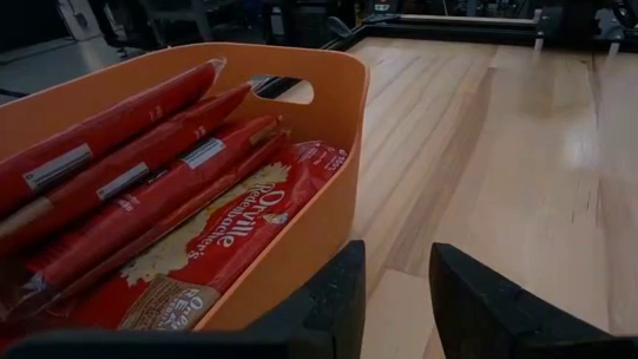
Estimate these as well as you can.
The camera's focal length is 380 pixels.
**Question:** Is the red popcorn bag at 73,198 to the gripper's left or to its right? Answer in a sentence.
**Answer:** Relative to the gripper, the red popcorn bag at 73,198 is on the left.

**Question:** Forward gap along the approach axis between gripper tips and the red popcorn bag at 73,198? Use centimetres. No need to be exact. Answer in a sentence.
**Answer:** Along the gripper's pointing direction, the red popcorn bag at 73,198 lies ahead of the fingertips by 6 centimetres.

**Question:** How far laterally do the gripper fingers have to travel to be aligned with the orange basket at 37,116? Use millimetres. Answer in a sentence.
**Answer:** Laterally, the orange basket at 37,116 lies away from the gripper tips by 208 millimetres left.

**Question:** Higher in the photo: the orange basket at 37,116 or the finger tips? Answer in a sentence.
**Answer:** In the photo, the orange basket at 37,116 appears higher than the finger tips.

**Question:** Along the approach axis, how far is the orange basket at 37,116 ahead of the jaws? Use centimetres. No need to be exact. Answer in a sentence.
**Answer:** The along-axis distance from the fingertips to the orange basket at 37,116 works out to 13 centimetres.

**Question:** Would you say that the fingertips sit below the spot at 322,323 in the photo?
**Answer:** No.

